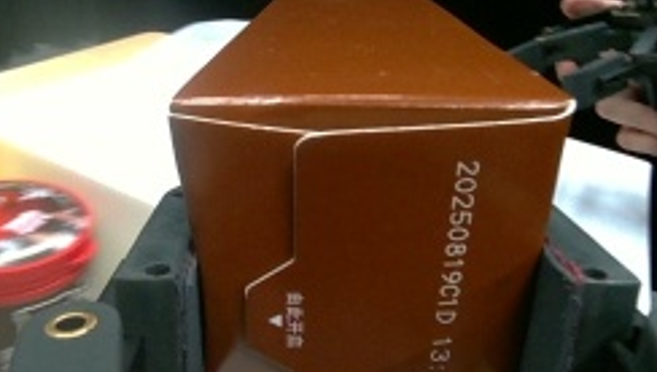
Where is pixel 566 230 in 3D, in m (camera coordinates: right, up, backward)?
(0.034, -0.006, -0.086)

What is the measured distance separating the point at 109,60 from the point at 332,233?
641 millimetres

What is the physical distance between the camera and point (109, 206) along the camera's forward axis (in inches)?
9.94

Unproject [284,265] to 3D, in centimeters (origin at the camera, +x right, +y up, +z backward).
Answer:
(-0.6, -1.1, -7.7)

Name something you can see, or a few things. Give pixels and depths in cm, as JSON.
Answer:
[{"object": "red-lidded jar", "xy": [1, 235], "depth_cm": 20.9}]

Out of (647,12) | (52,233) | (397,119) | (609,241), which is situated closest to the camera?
(397,119)

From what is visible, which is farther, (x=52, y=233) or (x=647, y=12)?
(x=647, y=12)

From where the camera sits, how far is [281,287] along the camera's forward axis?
79mm

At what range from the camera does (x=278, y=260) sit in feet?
0.253

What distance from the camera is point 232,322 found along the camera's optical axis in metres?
0.082

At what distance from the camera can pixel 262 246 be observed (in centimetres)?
7.7

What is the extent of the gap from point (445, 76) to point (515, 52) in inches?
15.50

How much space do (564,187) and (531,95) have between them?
0.478m

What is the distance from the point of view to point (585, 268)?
0.075m

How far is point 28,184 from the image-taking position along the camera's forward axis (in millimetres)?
240

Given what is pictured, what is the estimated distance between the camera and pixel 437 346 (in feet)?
0.271

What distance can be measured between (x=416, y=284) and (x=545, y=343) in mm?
19

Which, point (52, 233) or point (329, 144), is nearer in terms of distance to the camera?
point (329, 144)
